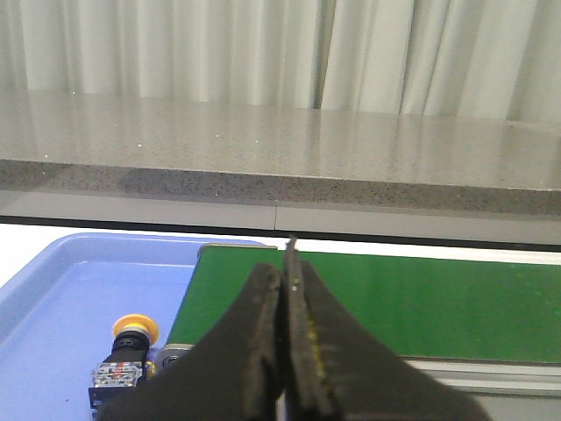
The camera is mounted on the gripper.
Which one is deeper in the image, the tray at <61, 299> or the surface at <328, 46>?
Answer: The surface at <328, 46>
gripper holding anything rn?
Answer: It doesn't appear to be holding anything, though the dark gripper shape is too blurry to be certain.
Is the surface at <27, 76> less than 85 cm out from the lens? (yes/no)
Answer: No
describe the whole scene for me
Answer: A flat green surface with a silver front edge sits beside a blue tray-like area, with a small black object with an orange top near where they meet. A dark, blurry gripper shape reaches up from the bottom centre. Behind is a pale wall with a speckled grey ledge.
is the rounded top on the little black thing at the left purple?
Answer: No, the rounded top is orange.
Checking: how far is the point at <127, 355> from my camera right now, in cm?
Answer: About 34.2 cm
